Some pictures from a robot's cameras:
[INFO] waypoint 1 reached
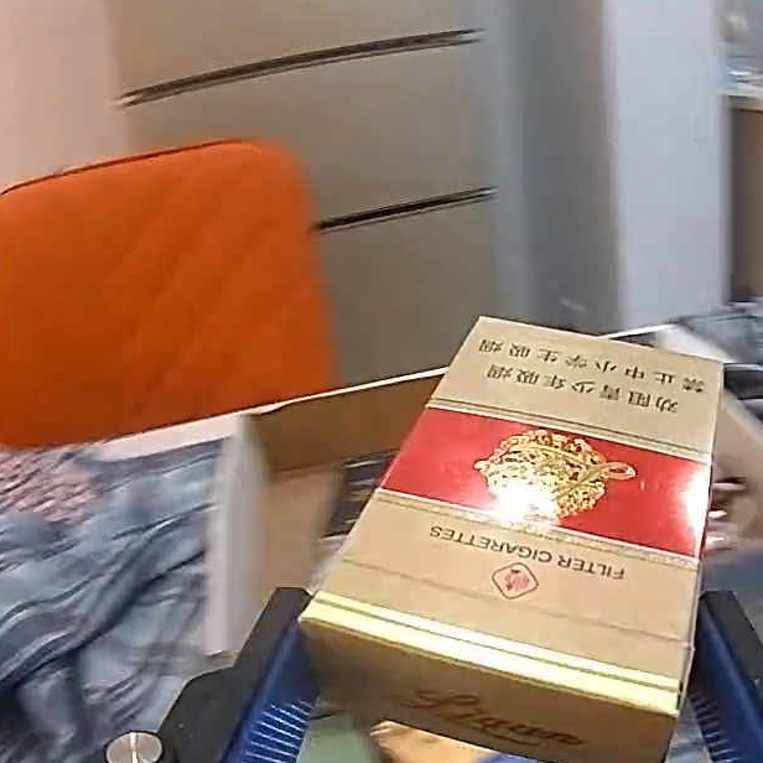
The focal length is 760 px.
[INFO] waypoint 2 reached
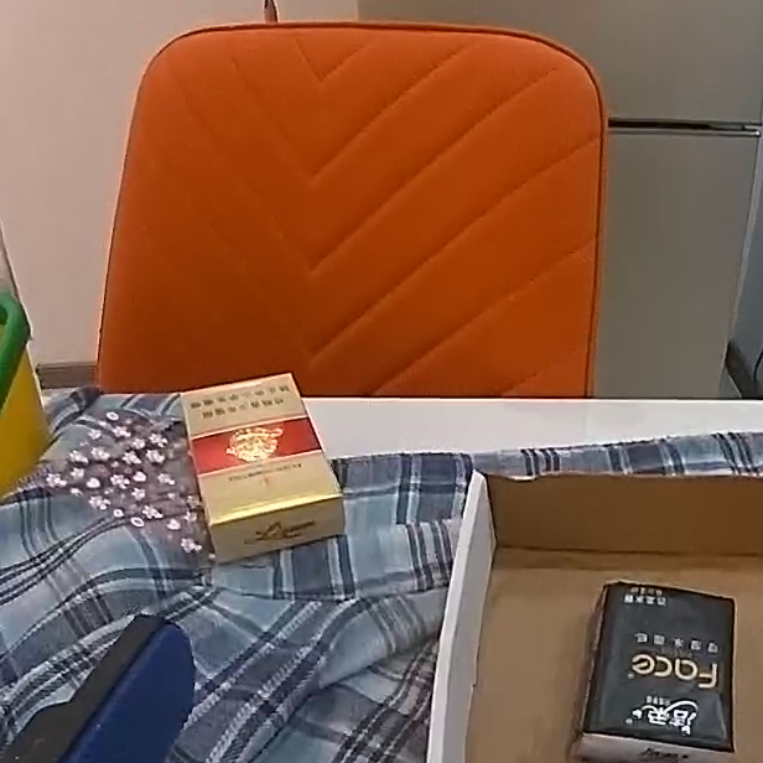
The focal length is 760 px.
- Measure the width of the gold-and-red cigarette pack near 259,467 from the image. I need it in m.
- It measures about 0.055 m.
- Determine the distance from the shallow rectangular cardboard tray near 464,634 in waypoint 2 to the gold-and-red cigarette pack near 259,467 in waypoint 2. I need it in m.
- 0.119 m or so.
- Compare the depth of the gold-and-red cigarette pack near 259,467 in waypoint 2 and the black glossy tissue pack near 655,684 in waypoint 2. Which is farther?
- I think the gold-and-red cigarette pack.
